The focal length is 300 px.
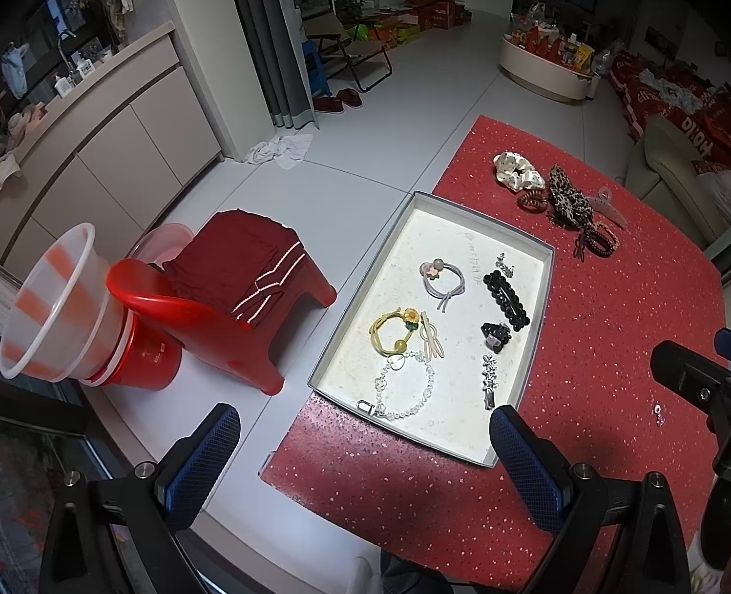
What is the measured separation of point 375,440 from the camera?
29.5 centimetres

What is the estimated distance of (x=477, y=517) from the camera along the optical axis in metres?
0.246

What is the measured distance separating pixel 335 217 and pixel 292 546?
118.9 centimetres

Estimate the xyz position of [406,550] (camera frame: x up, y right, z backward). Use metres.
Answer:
(-0.270, 0.045, -0.236)

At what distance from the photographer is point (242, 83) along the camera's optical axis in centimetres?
107.2

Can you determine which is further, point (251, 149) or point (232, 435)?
point (251, 149)

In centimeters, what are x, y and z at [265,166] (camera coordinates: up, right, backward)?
(65.0, -48.6, -132.8)

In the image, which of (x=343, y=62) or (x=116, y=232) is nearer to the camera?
(x=116, y=232)

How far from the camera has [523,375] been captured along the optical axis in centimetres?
29.0

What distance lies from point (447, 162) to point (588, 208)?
39.52 inches

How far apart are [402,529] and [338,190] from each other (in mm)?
1201

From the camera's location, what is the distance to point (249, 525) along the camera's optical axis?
2.321 ft

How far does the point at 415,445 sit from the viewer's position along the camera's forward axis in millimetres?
289

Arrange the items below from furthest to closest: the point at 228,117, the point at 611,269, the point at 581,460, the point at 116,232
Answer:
the point at 228,117, the point at 116,232, the point at 611,269, the point at 581,460

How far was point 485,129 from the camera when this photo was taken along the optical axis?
20.46 inches

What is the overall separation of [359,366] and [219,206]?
123.8cm

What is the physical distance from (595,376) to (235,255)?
0.786 meters

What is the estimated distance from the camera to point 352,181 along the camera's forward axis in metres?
1.235

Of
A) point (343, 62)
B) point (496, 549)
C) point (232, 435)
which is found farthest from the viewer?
point (343, 62)

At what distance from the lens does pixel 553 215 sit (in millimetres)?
411

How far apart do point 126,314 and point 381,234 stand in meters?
0.902

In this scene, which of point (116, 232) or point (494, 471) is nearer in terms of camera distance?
point (494, 471)

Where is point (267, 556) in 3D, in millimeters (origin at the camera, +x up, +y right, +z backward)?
(-822, -316, -658)
